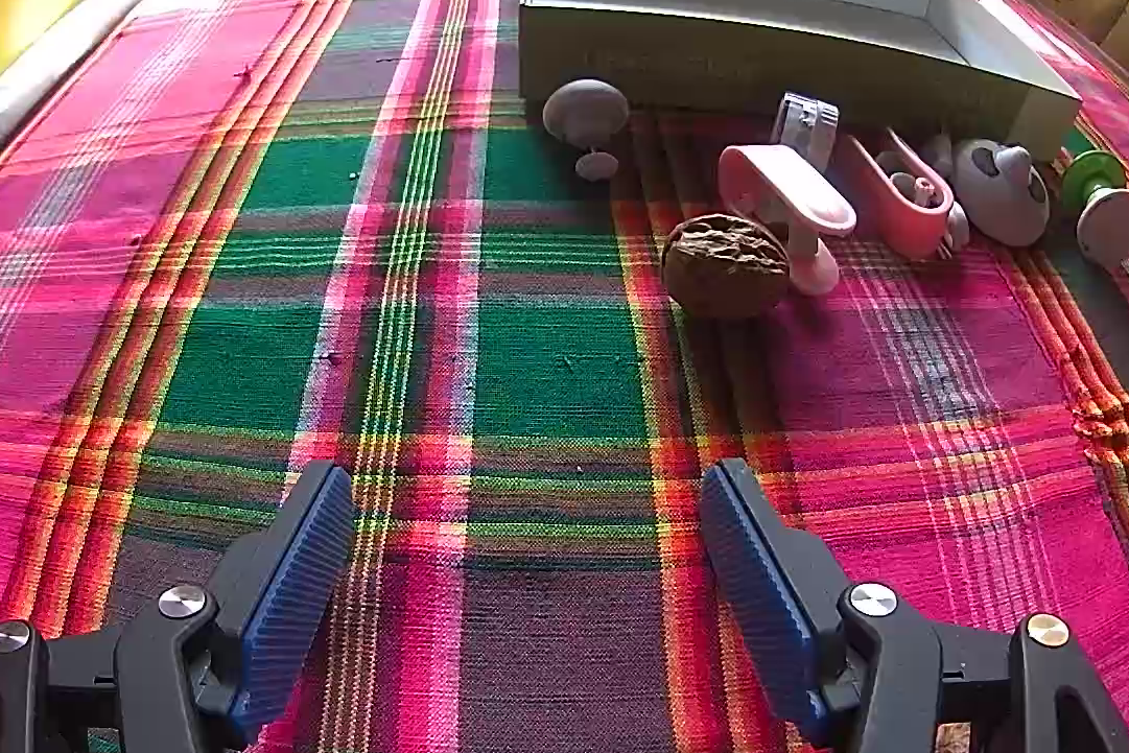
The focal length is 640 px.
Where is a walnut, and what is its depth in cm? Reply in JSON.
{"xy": [726, 265], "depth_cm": 13.5}
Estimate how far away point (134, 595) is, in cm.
10.4
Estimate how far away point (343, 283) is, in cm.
16.2
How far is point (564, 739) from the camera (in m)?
0.091
